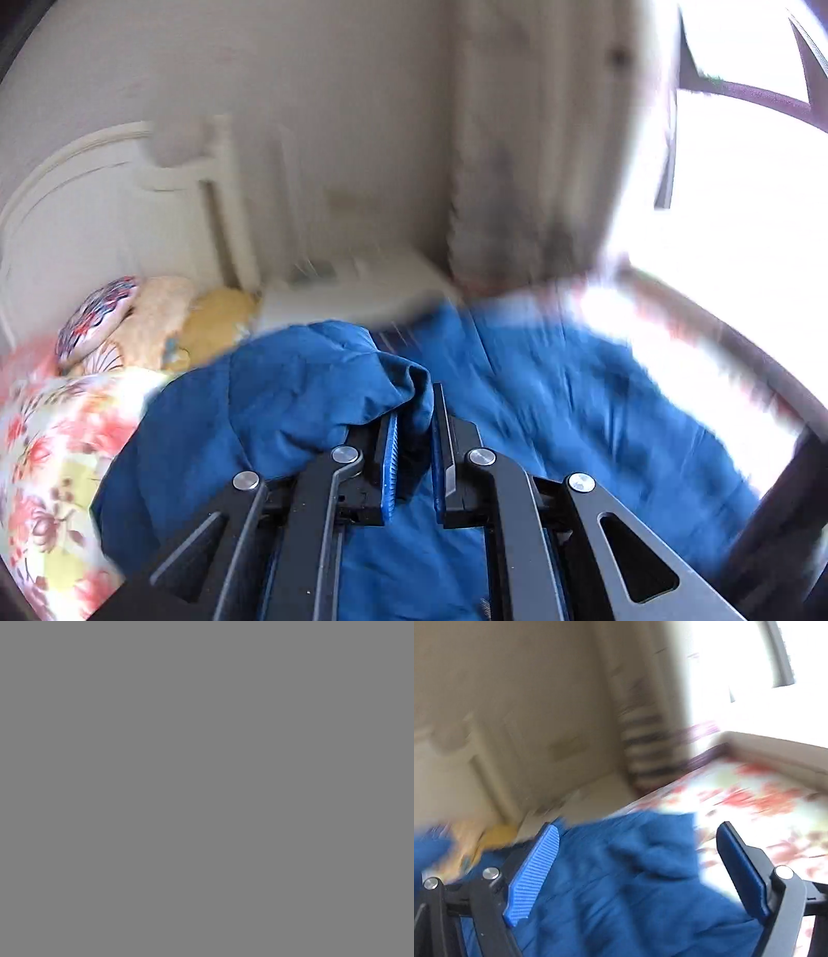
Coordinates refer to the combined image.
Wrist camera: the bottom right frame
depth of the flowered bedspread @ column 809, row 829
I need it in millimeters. It's 197 millimeters away.
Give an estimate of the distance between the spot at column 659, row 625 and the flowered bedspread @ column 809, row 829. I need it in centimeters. Close to 38.1 centimeters.
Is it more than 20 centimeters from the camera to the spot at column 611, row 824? Yes
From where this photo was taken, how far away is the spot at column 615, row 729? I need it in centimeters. Looks like 104.8 centimeters.
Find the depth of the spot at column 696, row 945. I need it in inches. Close to 5.2 inches.
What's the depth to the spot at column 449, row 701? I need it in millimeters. The camera is 866 millimeters from the spot at column 449, row 701.
